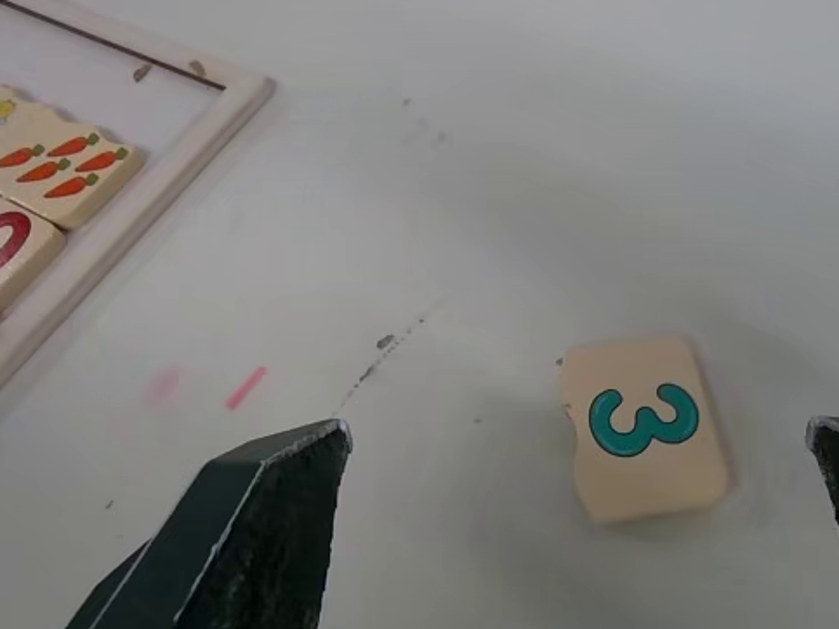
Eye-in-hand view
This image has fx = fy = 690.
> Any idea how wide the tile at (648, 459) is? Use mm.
27 millimeters
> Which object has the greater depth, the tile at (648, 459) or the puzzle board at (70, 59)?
the puzzle board
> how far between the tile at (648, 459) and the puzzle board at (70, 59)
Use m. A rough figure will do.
0.20 meters
